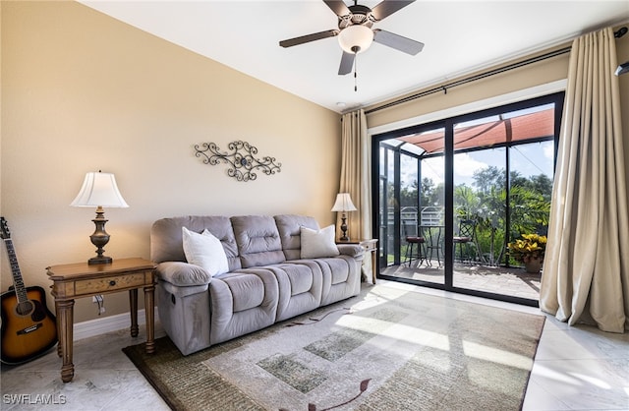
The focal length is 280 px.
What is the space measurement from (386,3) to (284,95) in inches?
90.5

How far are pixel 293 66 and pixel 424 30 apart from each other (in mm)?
1434

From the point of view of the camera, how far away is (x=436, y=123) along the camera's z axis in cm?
388

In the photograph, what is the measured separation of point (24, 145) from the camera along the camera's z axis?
2113 millimetres

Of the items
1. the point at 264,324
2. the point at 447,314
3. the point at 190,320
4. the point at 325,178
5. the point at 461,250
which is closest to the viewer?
the point at 190,320

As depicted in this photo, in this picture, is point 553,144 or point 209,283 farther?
point 553,144

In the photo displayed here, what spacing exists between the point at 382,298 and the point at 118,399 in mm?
2634

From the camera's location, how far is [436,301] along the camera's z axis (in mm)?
3252

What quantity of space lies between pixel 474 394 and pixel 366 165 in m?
3.28

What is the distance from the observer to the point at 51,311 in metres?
2.21

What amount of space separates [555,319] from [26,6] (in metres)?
5.22

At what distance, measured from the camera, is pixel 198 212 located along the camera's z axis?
3.05 m

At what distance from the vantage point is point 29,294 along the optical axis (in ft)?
6.64

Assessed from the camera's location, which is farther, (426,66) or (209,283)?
(426,66)

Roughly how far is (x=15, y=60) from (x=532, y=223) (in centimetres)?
503

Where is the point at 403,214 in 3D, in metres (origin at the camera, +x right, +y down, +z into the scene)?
(1.37, 0.14, 4.34)

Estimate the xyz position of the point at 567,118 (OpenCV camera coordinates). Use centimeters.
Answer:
(244, -84, 272)

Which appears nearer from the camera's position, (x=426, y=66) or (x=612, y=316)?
(x=612, y=316)

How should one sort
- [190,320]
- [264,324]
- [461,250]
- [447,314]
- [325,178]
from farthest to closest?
[325,178]
[461,250]
[447,314]
[264,324]
[190,320]

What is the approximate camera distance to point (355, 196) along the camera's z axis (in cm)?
444

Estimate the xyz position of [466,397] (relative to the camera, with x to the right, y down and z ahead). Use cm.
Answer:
(83, 105, 155)

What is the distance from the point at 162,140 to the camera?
2795 mm

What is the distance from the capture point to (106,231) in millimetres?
2438
